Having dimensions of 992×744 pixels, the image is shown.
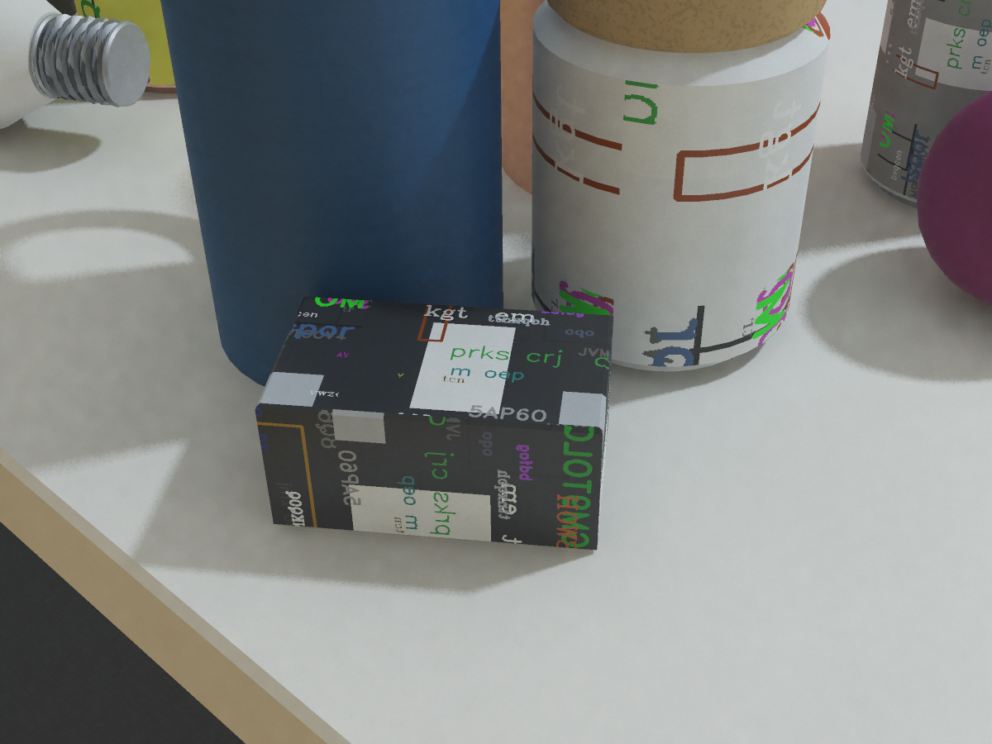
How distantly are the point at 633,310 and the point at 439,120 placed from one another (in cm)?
6.3

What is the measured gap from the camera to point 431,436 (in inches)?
9.68

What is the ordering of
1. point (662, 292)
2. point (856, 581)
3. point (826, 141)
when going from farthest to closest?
point (826, 141), point (662, 292), point (856, 581)

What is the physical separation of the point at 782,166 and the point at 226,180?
118 mm

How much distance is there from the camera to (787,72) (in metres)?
0.260

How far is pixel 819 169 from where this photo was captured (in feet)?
1.263

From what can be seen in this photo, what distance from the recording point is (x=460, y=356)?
25.9 cm

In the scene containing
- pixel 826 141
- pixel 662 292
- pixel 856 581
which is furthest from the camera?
pixel 826 141

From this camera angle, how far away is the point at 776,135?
0.881ft

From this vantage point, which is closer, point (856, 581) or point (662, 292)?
point (856, 581)

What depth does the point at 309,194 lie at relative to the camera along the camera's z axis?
0.265m

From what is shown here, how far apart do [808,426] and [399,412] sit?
100 millimetres

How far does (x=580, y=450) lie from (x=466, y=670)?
0.046m

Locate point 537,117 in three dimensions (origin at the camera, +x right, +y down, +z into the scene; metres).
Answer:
(0.009, -0.057, 0.286)

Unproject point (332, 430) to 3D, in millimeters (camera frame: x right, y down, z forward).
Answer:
(-32, 11, 248)

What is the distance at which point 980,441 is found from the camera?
0.285 meters

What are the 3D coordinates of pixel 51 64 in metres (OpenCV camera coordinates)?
(-0.132, -0.091, 0.380)

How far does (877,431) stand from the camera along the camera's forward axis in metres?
0.288

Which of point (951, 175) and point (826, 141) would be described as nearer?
point (951, 175)

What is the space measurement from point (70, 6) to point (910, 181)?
316 millimetres

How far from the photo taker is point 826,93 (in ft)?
1.398

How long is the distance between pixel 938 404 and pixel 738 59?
9.6 cm
